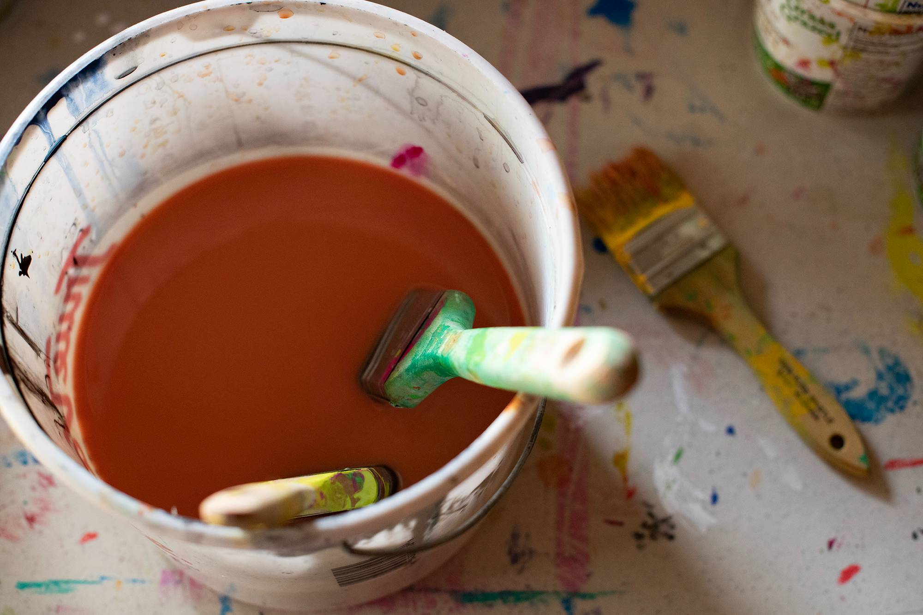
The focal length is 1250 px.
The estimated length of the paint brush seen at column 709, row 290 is 0.184 m.
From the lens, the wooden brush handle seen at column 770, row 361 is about 0.558 m away.
